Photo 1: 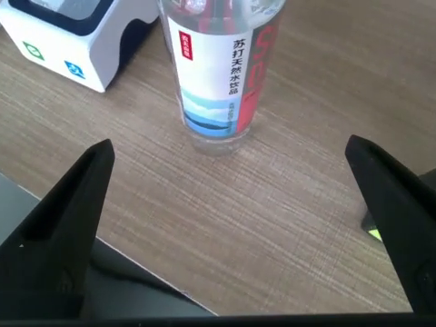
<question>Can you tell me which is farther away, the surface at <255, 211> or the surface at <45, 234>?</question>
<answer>The surface at <255, 211>.</answer>
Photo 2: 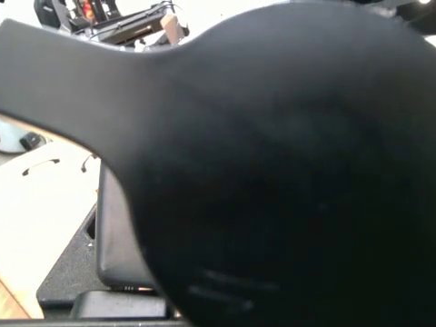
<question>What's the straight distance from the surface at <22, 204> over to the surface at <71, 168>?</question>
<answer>Approx. 0.187 metres.</answer>
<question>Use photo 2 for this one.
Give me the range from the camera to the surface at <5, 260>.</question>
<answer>Approx. 0.540 metres.</answer>
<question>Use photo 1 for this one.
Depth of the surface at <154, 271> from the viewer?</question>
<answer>Approx. 0.230 metres.</answer>
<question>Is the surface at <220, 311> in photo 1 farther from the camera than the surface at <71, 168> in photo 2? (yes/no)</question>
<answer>No.</answer>
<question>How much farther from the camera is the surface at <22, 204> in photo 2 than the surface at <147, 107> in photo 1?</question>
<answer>0.251 metres.</answer>
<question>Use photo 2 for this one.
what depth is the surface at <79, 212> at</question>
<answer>Approx. 0.533 metres.</answer>
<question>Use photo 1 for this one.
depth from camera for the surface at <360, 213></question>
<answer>Approx. 0.251 metres.</answer>
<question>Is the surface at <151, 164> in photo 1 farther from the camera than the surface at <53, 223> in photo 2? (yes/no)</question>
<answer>No.</answer>
